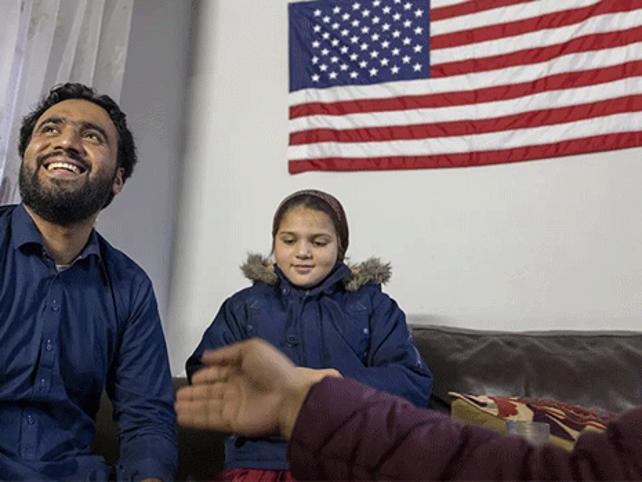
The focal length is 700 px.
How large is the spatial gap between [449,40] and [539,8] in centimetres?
35

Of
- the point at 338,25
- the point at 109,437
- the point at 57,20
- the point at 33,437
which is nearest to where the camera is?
the point at 33,437

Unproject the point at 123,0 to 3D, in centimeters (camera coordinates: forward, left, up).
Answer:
(268, 76, 93)

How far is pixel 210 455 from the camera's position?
71.9 inches

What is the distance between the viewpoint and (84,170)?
1.58 meters

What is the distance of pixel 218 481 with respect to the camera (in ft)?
5.37

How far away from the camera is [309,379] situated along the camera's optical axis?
1.84 feet

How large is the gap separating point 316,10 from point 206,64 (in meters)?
0.58

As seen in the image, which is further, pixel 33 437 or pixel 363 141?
pixel 363 141

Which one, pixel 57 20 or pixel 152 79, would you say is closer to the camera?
pixel 57 20

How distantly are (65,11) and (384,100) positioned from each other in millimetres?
1229

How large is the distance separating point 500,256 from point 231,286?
1.09 metres

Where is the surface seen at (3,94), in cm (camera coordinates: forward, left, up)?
(210, 96, 44)

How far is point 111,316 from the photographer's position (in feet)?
4.92

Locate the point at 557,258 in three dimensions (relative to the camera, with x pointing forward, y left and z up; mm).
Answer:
(2497, -841, -64)

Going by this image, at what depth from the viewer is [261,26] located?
3.10 m

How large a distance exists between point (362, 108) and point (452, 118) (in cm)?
36

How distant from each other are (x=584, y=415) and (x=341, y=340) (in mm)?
605

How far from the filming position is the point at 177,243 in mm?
3037

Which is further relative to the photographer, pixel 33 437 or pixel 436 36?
pixel 436 36

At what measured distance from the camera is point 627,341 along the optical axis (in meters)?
1.94

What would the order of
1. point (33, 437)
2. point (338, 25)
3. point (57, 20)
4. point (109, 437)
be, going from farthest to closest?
point (338, 25)
point (57, 20)
point (109, 437)
point (33, 437)

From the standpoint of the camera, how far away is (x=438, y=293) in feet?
8.56
